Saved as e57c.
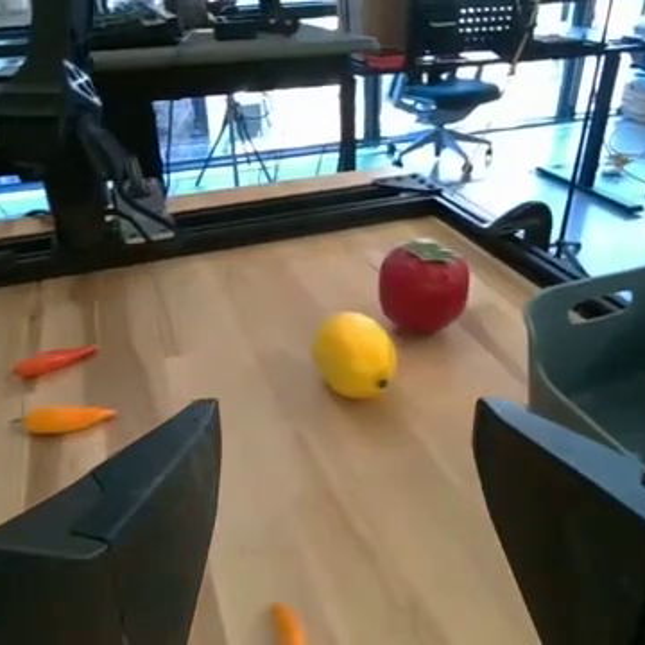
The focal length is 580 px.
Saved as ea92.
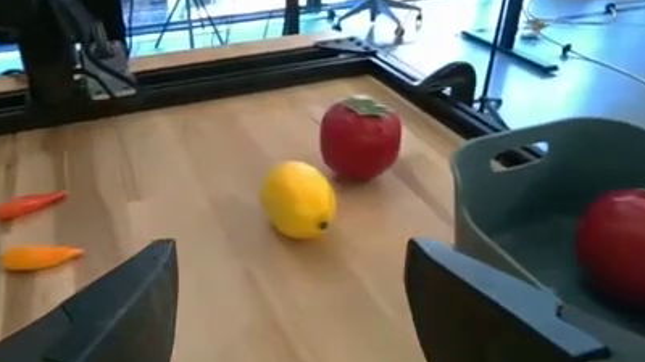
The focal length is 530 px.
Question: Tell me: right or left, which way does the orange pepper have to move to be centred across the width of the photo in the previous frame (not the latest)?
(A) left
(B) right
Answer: B

